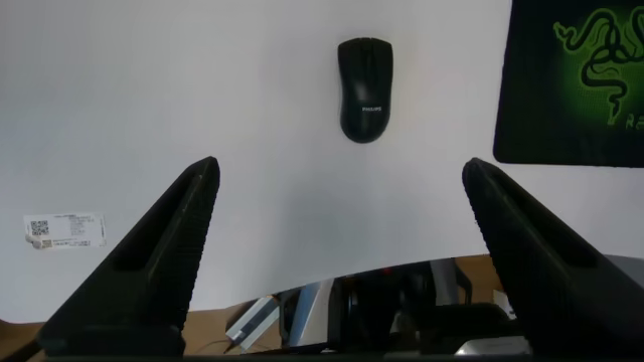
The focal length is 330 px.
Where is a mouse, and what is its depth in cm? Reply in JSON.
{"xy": [365, 53], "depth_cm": 33.2}
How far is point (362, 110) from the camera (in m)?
0.338
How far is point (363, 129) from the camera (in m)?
0.352
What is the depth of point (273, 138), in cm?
36.1
